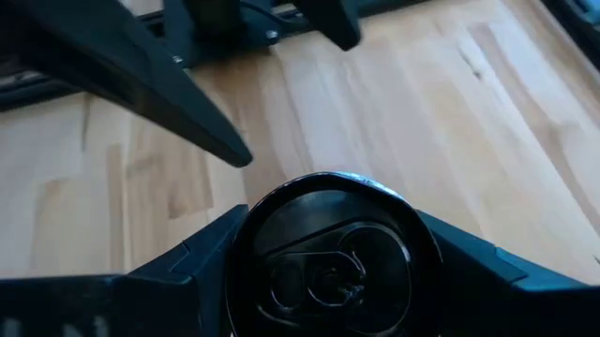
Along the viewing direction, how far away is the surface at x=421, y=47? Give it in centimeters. 34.2 centimeters
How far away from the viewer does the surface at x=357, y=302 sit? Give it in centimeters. 7.2 centimeters
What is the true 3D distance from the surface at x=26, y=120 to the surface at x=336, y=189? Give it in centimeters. 43.3 centimeters
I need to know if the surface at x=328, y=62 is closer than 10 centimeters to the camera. No
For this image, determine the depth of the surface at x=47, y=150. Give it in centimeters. 33.1 centimeters
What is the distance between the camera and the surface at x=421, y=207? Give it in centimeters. 27.1 centimeters
